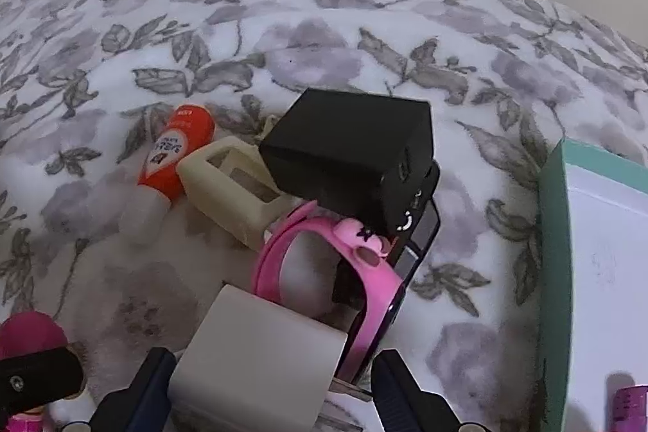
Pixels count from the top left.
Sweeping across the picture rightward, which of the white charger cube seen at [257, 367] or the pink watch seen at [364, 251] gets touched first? The white charger cube
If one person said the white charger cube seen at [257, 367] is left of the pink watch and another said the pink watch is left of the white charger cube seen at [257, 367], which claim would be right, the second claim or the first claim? The first claim
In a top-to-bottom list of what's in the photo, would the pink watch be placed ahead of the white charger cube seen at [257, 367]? Yes
